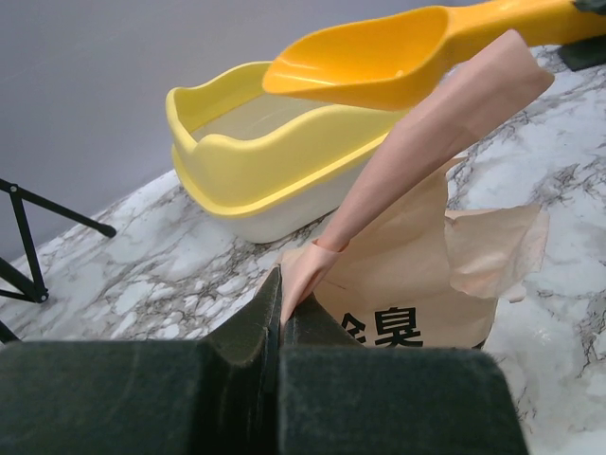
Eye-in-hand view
Question: What distance separates the spot at x=290, y=118 from the camera?
Answer: 26.3 inches

Question: What distance separates the spot at x=270, y=318 from the camera?
Answer: 3.7 inches

Question: What distance separates the spot at x=108, y=96 from the camera?
Answer: 23.4 inches

Question: What distance separates the spot at x=547, y=99 from the camera?
Answer: 21.8 inches

Question: What distance separates the spot at x=489, y=179 from the camera?
Answer: 18.7 inches

Question: What distance separates the spot at x=252, y=30 from the camera?
Answer: 26.0 inches

Question: How far back from the lens is the spot at x=472, y=27?
Answer: 7.4 inches

Question: Can you measure the spot at x=472, y=27 to the spot at x=290, y=118?
Answer: 19.8 inches

